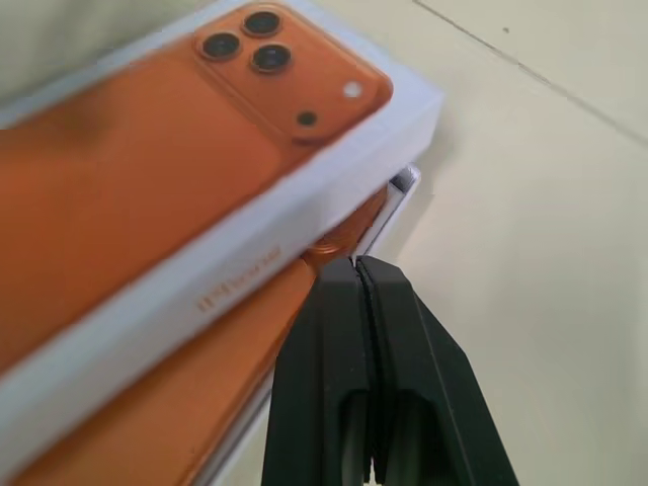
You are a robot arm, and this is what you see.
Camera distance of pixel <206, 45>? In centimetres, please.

14.2

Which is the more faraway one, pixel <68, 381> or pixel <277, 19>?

pixel <277, 19>

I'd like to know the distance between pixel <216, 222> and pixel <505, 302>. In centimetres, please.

12.7

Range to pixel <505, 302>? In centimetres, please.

16.9

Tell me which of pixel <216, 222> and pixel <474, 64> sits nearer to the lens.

pixel <216, 222>

